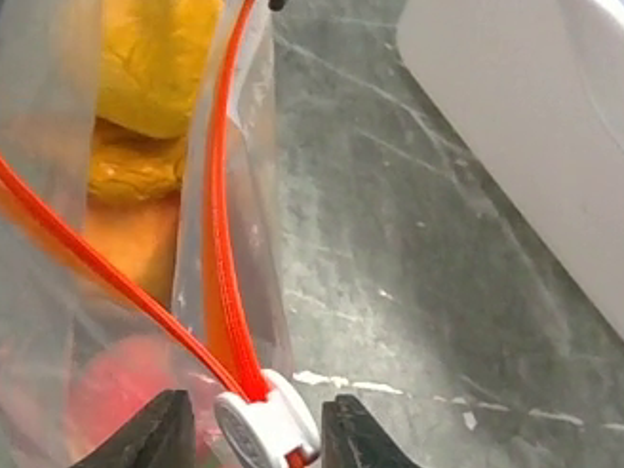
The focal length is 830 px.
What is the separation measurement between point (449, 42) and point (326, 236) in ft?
0.375

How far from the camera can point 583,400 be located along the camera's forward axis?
0.422 meters

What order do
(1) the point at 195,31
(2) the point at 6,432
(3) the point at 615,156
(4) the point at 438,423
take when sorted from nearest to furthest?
(1) the point at 195,31, (2) the point at 6,432, (3) the point at 615,156, (4) the point at 438,423

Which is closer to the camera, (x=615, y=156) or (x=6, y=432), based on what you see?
(x=6, y=432)

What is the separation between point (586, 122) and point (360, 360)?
5.81 inches

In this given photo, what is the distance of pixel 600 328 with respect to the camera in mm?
443

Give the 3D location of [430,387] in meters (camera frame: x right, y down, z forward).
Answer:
(0.058, 0.075, 0.400)

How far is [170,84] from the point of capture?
11.10 inches

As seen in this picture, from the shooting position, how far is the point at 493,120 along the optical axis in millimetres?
425

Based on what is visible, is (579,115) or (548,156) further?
(548,156)

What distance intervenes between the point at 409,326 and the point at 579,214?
0.321 feet

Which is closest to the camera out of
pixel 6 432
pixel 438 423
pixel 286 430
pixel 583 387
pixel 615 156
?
pixel 286 430

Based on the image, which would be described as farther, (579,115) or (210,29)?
(579,115)

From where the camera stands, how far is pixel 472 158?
46.5cm

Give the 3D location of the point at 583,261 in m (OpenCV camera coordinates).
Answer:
(0.137, 0.015, 0.423)

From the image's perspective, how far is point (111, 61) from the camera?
0.285 m

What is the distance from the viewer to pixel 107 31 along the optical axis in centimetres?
28.6

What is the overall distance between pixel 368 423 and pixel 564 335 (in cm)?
33.9

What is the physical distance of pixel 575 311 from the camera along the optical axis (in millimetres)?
443

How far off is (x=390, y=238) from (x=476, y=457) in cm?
11.7

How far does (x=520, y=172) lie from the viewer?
0.430 m

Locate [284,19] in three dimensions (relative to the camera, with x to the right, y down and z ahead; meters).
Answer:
(-0.016, -0.117, 0.467)

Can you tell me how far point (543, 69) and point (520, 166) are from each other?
0.066 metres
